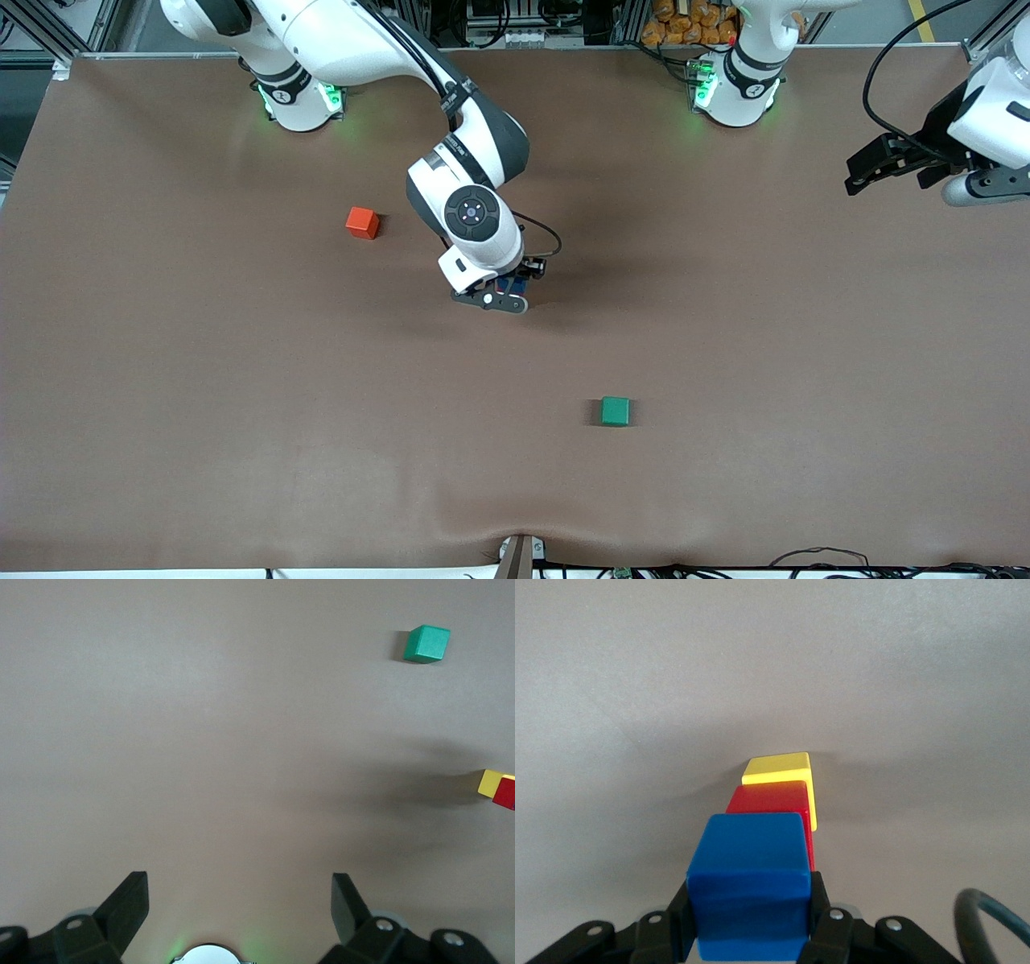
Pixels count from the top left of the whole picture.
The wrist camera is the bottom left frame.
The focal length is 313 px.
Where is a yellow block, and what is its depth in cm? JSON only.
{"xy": [490, 782], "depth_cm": 59.9}
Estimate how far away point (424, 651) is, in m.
0.53
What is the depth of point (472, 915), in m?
0.69
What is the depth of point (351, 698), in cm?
59.0
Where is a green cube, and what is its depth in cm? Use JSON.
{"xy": [426, 644], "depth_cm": 52.5}
